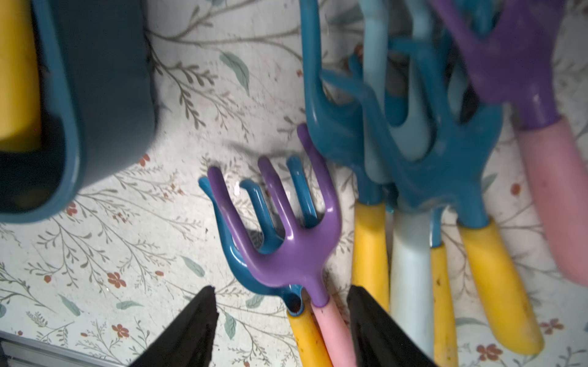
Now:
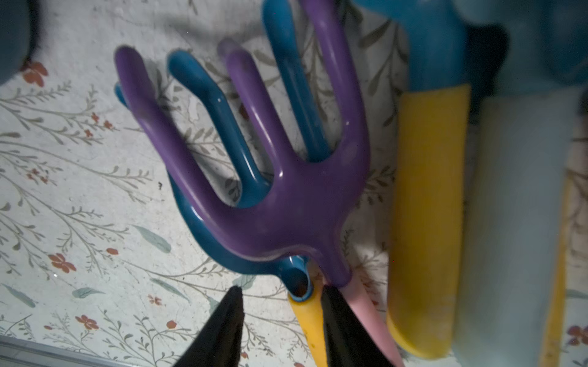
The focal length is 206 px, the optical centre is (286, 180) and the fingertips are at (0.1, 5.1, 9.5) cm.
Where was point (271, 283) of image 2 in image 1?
[274, 303]
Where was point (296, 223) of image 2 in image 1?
[297, 264]
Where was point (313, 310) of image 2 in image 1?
[304, 322]
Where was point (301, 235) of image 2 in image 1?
[299, 271]
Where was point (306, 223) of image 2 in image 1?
[302, 264]
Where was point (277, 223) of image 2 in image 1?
[286, 263]
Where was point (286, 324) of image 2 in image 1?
[282, 337]
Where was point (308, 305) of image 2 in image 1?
[300, 319]
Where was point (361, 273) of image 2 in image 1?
[336, 299]
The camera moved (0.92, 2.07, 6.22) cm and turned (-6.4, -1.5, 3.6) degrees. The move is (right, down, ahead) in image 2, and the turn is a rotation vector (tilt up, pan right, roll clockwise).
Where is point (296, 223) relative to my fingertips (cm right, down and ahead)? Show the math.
Same point in image 1: (297, 264)
Lens distortion: small, but non-square pixels can throw off triangulation
Depth ≈ 7.9 cm
Right of the camera = (x − centre x) × depth ÷ focal length = (296 − 286) × 7.9 ÷ 206 = 0.4 cm
Down from the camera = (y − centre y) × depth ÷ focal length = (223 − 180) × 7.9 ÷ 206 = 1.6 cm
Offset = (right, down, depth) − fingertips = (0.4, 1.6, 7.9) − (0.1, 5.1, 9.5) = (0.3, -3.5, -1.6) cm
Would closing now pinch that exact spot? no
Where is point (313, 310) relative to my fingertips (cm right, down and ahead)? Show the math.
Same point in image 1: (304, 322)
Lens distortion: small, but non-square pixels can throw off triangulation
Depth ≈ 10.8 cm
Right of the camera ≈ 1.4 cm
Down from the camera ≈ 6.4 cm
Offset = (right, down, depth) − fingertips = (1.4, 6.4, 10.8) − (0.1, 5.1, 9.5) = (1.3, 1.3, 1.3) cm
Would closing now pinch that exact spot? maybe
